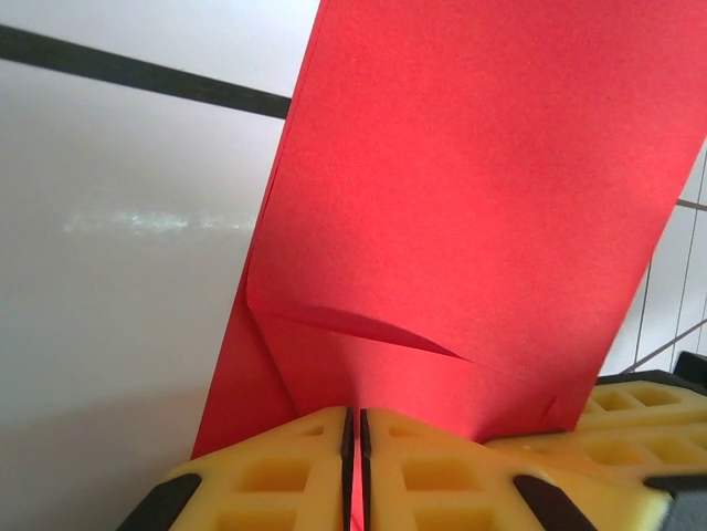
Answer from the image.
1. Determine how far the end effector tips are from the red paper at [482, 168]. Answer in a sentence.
The gap from the gripper tips to the red paper at [482, 168] is around 63 mm.
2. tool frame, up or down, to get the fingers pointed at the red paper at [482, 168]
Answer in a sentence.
To aim directly at the red paper at [482, 168], the end effector must shift, in its own frame, up.
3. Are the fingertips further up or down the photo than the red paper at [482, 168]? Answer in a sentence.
In the photo, the fingertips appear further down.
